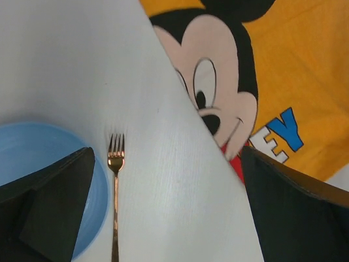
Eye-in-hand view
Am I, at my fingertips, closer than 140mm to the plate @ <11, 172>? (Y/N)
N
